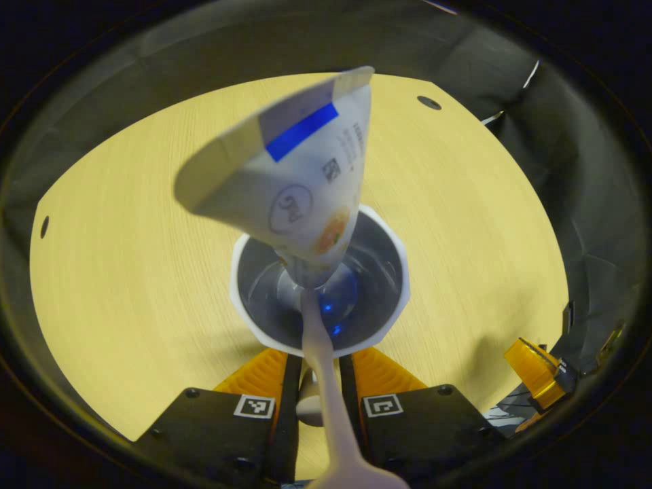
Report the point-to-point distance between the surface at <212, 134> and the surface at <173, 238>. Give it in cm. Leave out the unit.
19.9
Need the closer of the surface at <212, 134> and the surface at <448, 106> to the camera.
surface at <212, 134>
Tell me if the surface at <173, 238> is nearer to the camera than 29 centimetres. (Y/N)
Y
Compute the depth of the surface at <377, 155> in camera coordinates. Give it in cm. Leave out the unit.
28.5
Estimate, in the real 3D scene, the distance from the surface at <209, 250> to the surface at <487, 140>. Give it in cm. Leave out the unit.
59.5
